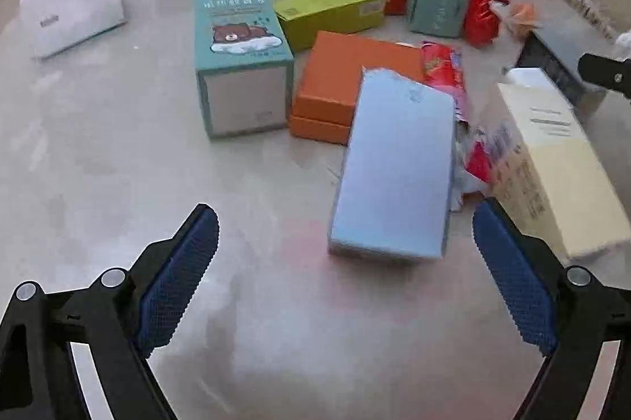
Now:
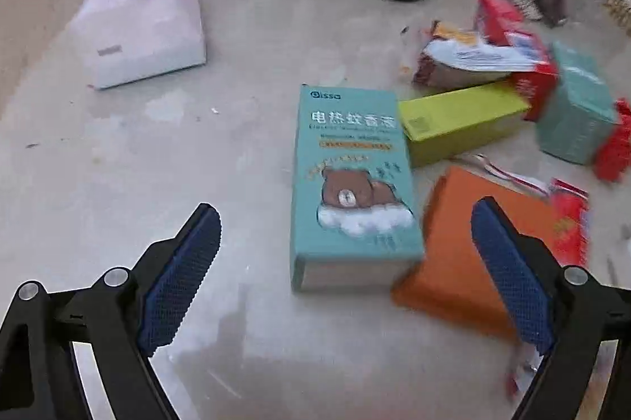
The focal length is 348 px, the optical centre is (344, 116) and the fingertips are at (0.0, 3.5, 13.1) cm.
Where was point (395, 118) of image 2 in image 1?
[267, 0]
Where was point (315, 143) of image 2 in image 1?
[206, 17]
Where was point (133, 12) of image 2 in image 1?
out of view
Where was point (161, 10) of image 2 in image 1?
out of view
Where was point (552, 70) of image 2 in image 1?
out of view
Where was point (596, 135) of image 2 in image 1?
[455, 6]
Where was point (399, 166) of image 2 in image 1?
[269, 19]
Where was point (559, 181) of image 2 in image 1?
[427, 42]
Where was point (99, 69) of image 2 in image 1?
[41, 40]
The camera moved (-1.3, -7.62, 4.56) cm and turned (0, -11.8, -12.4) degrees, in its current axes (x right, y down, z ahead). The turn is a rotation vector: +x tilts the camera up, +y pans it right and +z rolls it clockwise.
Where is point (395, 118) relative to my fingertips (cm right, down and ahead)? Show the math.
Match in image 1: (267, 0)
Lens distortion: too large to triangulate
Depth ≈ 15.6 cm
Right of the camera = (x − centre x) × depth ÷ focal length = (395 − 344) × 15.6 ÷ 348 = 2.3 cm
Down from the camera = (y − centre y) × depth ÷ focal length = (118 − 116) × 15.6 ÷ 348 = 0.1 cm
Offset = (right, down, depth) − fingertips = (2.3, 0.1, 15.6) − (0.0, 3.5, 13.1) = (2.3, -3.4, 2.5) cm
Between the fingers? no
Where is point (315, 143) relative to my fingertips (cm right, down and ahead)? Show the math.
Match in image 1: (206, 17)
Lens distortion: too large to triangulate
Depth ≈ 13.9 cm
Right of the camera = (x − centre x) × depth ÷ focal length = (315 − 344) × 13.9 ÷ 348 = -1.2 cm
Down from the camera = (y − centre y) × depth ÷ focal length = (143 − 116) × 13.9 ÷ 348 = 1.1 cm
Offset = (right, down, depth) − fingertips = (-1.2, 1.1, 13.9) − (0.0, 3.5, 13.1) = (-1.2, -2.4, 0.8) cm
Between the fingers? no
